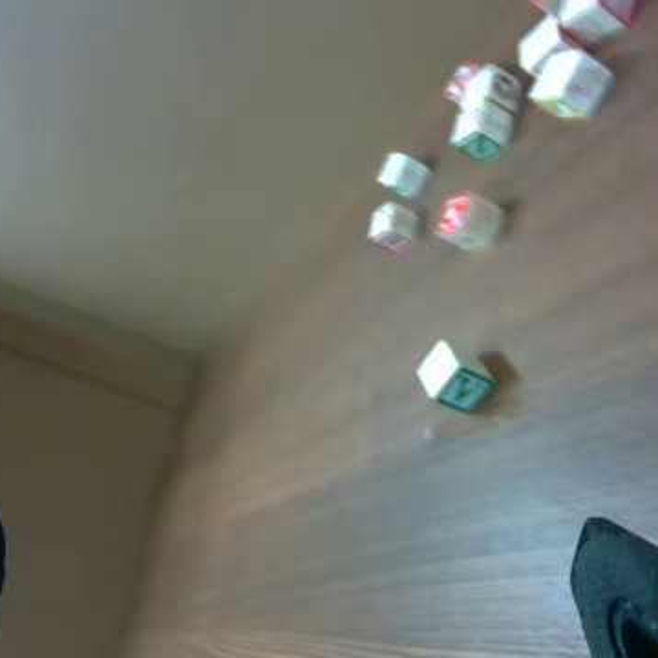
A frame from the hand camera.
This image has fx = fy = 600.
<question>Could the gripper sweep through the whole left half of the photo and hit the red-faced cube @ (470, 222)?</question>
<answer>No</answer>
<question>In a NumPy image array indexed as img[row, col] with row 0 at the top, is the row index of the red-faced cube @ (470, 222) larger than that of the blue-lettered cube @ (454, 375)?</question>
<answer>No</answer>
<question>If the left and right halves of the photo were swapped, would the blue-lettered cube @ (454, 375) end up in the right half?</question>
<answer>No</answer>
